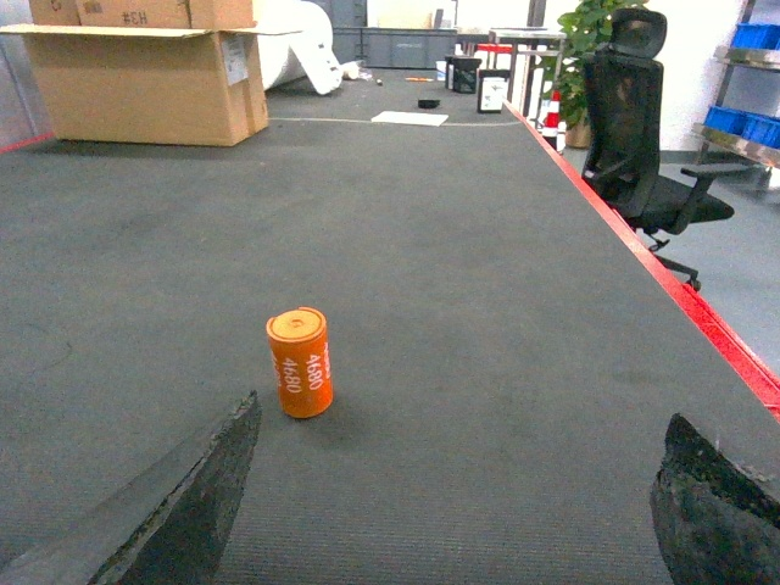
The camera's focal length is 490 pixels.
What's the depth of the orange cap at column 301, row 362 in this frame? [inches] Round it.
Approximately 14 in.
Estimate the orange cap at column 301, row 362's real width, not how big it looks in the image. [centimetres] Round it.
Around 4 cm, I'd say.
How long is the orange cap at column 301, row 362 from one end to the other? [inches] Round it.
4 in end to end.
